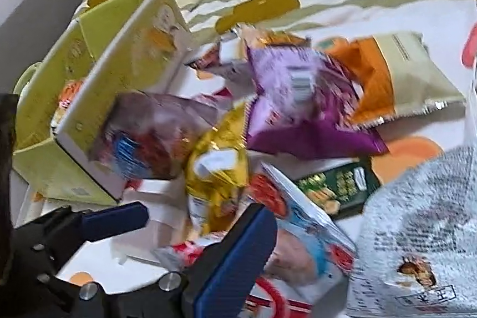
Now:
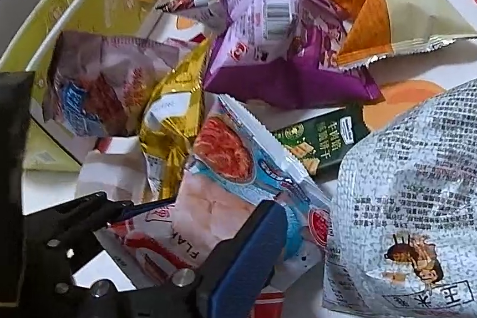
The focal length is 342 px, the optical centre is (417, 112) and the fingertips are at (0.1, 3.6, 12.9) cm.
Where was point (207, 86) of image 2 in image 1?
[249, 146]
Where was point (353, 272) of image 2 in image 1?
[374, 282]
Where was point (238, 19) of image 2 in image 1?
[269, 89]
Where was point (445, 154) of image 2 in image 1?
[436, 202]
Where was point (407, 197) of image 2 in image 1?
[411, 231]
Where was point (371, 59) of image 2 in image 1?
[378, 120]
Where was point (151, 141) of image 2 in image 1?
[197, 186]
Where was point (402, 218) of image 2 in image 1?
[408, 245]
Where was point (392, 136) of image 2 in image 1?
[399, 189]
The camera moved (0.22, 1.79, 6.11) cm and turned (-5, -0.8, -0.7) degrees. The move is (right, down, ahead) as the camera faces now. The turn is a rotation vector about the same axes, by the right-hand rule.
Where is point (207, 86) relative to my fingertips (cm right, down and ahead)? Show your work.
In image 1: (249, 146)
Lens distortion: too large to triangulate
Depth: about 17.6 cm
Right of the camera: about -12.5 cm
Down from the camera: about -1.5 cm
Offset = (right, down, depth) - fingertips = (-12.5, -1.5, 17.6) - (0.1, 3.6, 12.9) = (-12.6, -5.1, 4.7) cm
Would the fingertips close on that exact spot? no
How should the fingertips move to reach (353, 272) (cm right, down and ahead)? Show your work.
In image 1: (374, 282)
Lens distortion: significant, but it mostly cancels in the depth
Corrected for the turn = (374, 282) rotated by (5, 0.8, 0.7) degrees = (379, 246)
Disparity in x = 379 - 353 = 26 px
Pixels from centre = 379 - 417 = -38 px
Depth = (focal length * move right - pixels from centre * move ahead) / disparity = (342 * 0.22 - (-38) * 6.11) / 26 = (75.24 - (-232.18)) / 26 = 307.42 / 26 = 11.8 cm
Right of the camera: about -2.5 cm
Down from the camera: about 6.1 cm
Offset = (right, down, depth) - fingertips = (-2.5, 6.1, 11.8) - (0.1, 3.6, 12.9) = (-2.6, 2.5, -1.1) cm
Would the fingertips close on that exact spot? no
